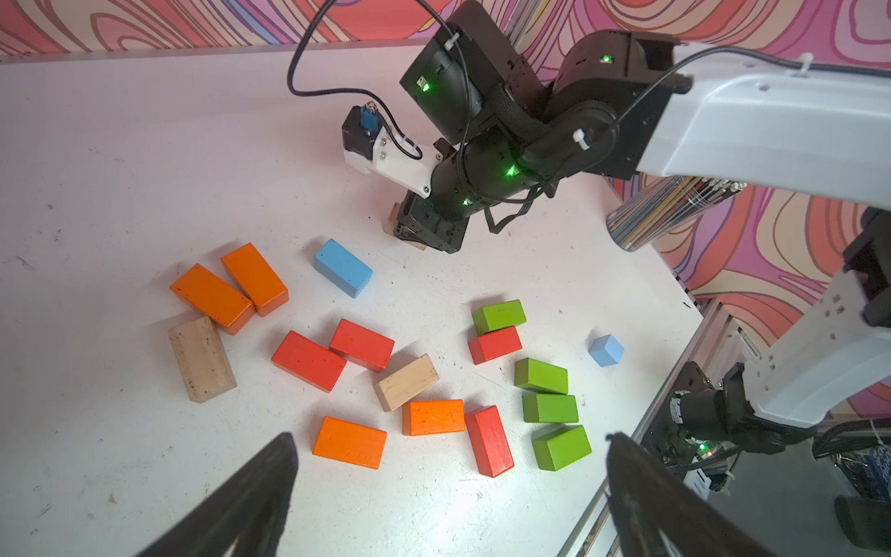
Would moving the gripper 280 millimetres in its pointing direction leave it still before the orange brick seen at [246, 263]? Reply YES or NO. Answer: NO
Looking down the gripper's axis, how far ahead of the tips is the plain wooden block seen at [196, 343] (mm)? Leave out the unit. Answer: 145
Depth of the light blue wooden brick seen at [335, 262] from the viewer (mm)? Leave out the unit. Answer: 339
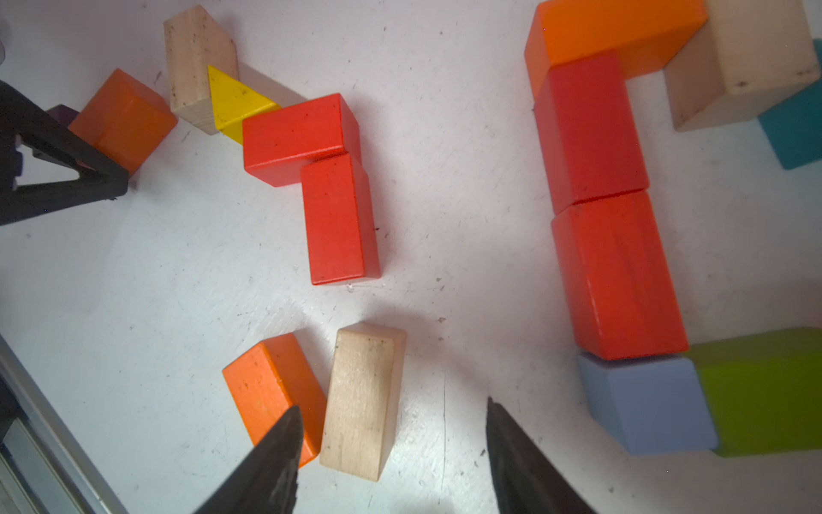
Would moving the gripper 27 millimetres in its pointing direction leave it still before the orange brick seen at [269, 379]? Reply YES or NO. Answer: YES
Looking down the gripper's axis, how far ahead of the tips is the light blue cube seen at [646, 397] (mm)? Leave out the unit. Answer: 13
